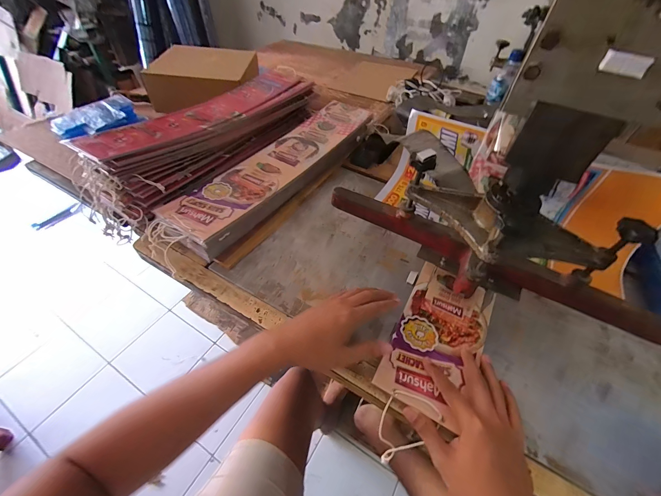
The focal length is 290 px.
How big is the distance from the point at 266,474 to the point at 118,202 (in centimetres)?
54.3

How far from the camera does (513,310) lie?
1.562 ft

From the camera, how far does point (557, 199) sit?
1.896 feet

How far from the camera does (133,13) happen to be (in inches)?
67.70

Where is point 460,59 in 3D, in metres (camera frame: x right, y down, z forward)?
(0.660, -0.957, 1.469)

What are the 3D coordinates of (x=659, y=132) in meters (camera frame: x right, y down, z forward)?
(0.496, -0.175, 0.436)

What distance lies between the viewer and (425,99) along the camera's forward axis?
796mm

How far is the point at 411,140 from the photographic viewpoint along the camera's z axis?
0.526 metres

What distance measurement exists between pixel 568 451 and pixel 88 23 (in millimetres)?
2794

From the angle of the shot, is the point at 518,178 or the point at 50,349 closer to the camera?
the point at 518,178

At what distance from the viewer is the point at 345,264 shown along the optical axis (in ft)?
1.704

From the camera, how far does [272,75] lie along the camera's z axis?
0.797 m

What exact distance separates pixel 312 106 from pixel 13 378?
170.2 cm

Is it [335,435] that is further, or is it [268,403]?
[335,435]

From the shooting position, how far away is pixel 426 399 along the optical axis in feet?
1.213

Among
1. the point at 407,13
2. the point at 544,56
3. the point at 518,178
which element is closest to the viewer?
the point at 544,56

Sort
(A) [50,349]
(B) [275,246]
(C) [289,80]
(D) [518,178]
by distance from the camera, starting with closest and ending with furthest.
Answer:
(D) [518,178] → (B) [275,246] → (C) [289,80] → (A) [50,349]

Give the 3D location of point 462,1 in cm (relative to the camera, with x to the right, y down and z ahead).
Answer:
(60.9, -113.6, 133.0)

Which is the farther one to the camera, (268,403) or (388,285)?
(268,403)

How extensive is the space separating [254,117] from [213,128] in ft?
0.350

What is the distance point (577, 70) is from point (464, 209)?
0.183m

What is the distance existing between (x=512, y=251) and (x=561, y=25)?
0.222 metres

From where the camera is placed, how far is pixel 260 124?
0.700 metres
